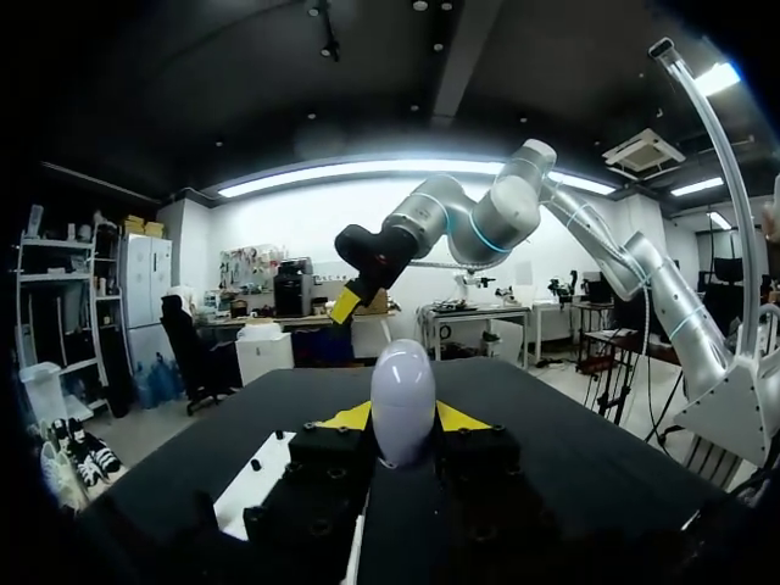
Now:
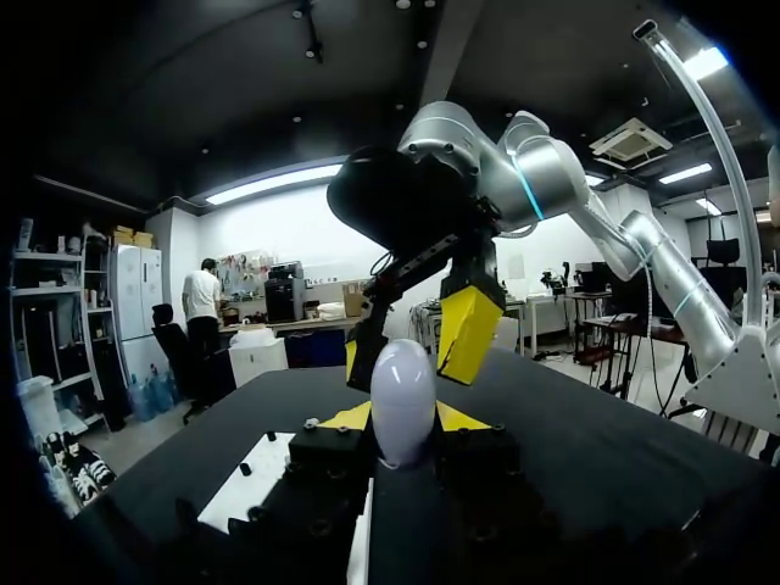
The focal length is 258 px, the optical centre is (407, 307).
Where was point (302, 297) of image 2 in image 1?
[311, 293]
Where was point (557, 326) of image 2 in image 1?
[562, 333]
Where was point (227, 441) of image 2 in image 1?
[236, 438]
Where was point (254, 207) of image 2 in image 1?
[266, 202]
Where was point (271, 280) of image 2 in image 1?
[280, 275]
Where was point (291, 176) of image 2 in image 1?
[306, 172]
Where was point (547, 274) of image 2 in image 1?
[555, 282]
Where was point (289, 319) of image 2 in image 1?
[297, 315]
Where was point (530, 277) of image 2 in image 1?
[538, 283]
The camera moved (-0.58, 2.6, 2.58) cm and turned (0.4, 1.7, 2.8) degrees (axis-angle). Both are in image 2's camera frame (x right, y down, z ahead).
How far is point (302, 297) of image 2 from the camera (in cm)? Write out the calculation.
In image 1: (311, 293)
Lens distortion: small
Corrected for the turn = (311, 293) rotated by (-0.4, -1.7, -2.8) degrees = (302, 300)
Shift in y = 300 − 297 = 3 px, too small to triangulate
Depth by eye ≈ 273.2 cm
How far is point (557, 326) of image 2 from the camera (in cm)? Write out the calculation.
In image 1: (562, 333)
Lens distortion: too large to triangulate
Depth by eye ≈ 326.0 cm
